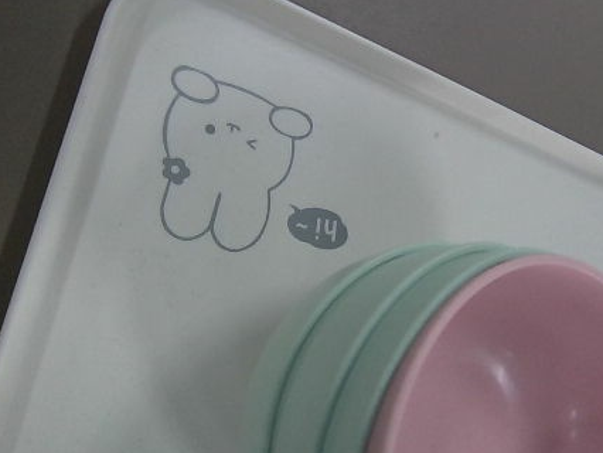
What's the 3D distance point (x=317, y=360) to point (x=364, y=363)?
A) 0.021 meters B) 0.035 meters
A) 0.021 meters

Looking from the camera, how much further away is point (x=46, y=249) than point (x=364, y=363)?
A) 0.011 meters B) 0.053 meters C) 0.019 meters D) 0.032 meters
B) 0.053 meters

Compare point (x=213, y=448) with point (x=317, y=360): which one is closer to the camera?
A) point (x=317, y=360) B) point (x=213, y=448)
A) point (x=317, y=360)

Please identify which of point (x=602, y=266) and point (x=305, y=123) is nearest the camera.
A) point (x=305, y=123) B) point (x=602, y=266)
A) point (x=305, y=123)

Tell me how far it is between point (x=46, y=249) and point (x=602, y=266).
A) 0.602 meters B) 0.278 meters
B) 0.278 meters

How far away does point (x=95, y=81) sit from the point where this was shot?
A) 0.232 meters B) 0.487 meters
A) 0.232 meters

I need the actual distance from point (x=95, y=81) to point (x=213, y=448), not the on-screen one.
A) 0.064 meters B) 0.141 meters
B) 0.141 meters

